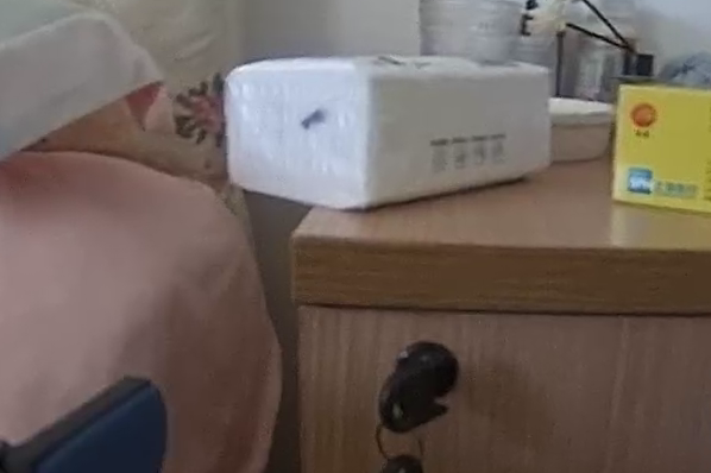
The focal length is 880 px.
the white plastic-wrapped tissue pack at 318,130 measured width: 57 mm
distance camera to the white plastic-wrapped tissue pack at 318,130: 349 mm
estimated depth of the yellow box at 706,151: 364 mm
